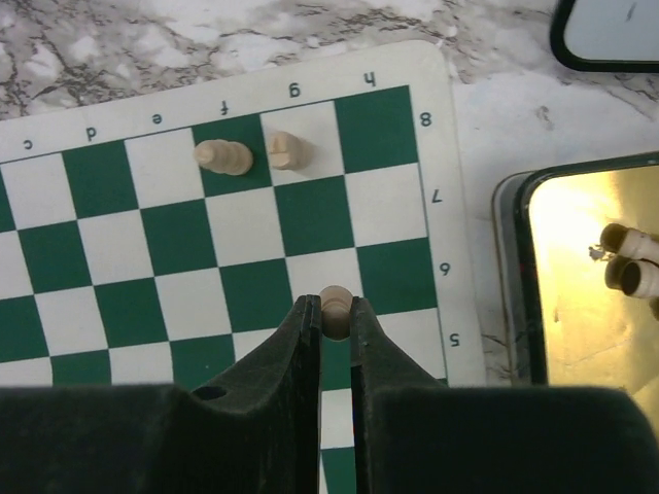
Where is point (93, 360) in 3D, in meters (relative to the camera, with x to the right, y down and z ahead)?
(-0.134, 0.065, 0.260)

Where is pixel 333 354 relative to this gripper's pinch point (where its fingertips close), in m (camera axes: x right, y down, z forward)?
(-0.001, 0.037, 0.089)

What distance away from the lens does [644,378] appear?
21.5cm

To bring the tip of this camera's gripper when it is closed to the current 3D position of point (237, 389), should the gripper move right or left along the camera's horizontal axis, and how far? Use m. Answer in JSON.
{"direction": "left", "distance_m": 0.018}

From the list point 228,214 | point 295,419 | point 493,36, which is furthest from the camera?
point 228,214

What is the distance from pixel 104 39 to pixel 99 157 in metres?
0.060

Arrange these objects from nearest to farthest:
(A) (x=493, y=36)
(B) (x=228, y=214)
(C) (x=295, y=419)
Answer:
(C) (x=295, y=419) < (A) (x=493, y=36) < (B) (x=228, y=214)

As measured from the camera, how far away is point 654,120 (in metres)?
0.200

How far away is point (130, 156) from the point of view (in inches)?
9.41

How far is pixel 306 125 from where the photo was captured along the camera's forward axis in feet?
0.732

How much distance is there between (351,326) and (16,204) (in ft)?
0.744

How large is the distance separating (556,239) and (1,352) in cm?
31.4

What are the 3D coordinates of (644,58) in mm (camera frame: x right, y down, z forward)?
(127, -76, 172)

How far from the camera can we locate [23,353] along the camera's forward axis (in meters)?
0.266

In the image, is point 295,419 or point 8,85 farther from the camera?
point 8,85

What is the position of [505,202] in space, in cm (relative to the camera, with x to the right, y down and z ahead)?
(8.0, -2.0, 19.9)

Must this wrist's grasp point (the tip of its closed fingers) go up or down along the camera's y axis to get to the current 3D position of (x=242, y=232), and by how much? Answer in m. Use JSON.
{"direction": "up", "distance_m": 0.028}

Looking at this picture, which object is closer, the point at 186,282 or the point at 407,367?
the point at 407,367

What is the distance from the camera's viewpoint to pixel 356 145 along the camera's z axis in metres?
0.221

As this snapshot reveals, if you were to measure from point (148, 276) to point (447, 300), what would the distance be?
160mm

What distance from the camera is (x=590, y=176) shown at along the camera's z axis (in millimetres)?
205

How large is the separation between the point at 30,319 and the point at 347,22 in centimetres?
23.8

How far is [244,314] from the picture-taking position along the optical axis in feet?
0.795

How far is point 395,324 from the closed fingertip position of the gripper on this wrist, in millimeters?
90

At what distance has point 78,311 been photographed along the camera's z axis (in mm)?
257

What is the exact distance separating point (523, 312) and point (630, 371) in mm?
86
